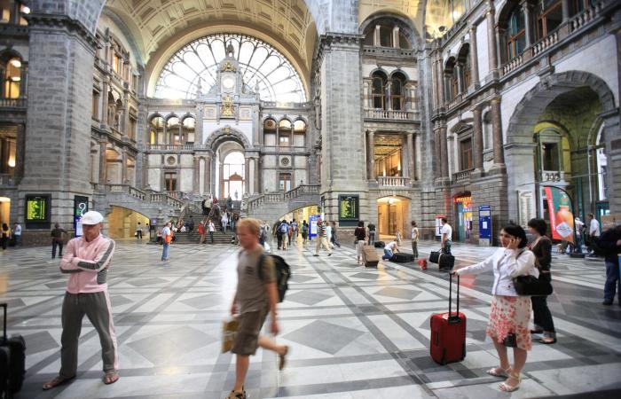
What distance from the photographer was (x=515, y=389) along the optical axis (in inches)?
114

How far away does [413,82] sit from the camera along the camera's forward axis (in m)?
24.3

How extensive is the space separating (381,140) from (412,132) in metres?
2.97

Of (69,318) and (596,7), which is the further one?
(596,7)

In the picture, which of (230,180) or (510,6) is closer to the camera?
(510,6)

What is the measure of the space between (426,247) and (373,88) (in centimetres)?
1438

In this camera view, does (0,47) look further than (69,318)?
Yes

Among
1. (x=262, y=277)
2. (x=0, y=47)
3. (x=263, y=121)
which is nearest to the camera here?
(x=262, y=277)

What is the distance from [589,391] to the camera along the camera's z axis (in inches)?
113

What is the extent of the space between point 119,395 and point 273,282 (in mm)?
1941

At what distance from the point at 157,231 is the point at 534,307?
71.2 feet

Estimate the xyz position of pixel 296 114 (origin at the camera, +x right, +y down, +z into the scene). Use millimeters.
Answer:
(-1613, -9935, 35031)

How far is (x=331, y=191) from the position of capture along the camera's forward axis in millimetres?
20469

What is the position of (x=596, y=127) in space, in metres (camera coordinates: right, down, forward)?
(16.97, -4.29, 17.72)

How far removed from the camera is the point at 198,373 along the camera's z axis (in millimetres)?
3277

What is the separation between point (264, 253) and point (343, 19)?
75.7ft

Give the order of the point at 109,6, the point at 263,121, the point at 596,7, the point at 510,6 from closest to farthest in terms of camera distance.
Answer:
the point at 596,7
the point at 510,6
the point at 109,6
the point at 263,121

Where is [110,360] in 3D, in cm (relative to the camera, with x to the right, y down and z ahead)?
(-207, 167, 309)

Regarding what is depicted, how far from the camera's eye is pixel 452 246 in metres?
17.3

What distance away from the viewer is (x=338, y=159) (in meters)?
20.7

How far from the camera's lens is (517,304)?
9.50 ft

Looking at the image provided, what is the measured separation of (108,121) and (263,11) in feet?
64.0

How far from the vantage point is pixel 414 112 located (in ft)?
78.4
